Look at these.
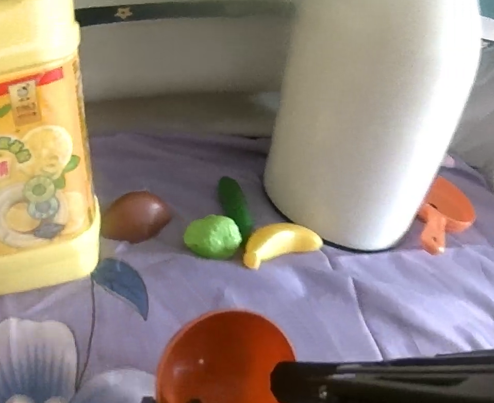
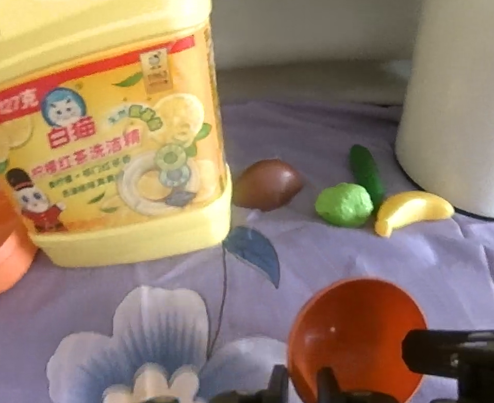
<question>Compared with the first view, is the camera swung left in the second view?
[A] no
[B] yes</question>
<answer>B</answer>
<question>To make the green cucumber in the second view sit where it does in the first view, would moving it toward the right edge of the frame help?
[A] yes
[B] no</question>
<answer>B</answer>
